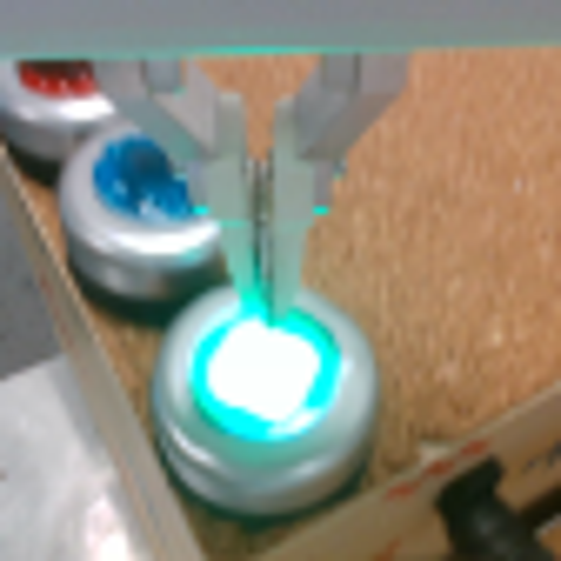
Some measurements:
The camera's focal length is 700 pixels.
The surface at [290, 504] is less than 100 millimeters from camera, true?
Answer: Nope.
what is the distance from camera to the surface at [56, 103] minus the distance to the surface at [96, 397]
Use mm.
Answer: -176
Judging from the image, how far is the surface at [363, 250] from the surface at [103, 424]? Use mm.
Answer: 306
